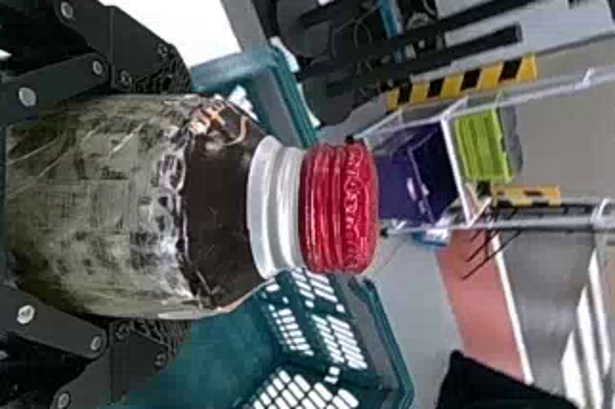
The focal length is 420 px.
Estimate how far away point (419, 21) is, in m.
2.136
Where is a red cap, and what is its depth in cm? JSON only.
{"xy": [339, 209], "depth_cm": 12.8}
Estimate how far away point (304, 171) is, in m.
0.133
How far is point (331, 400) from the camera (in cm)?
54.6
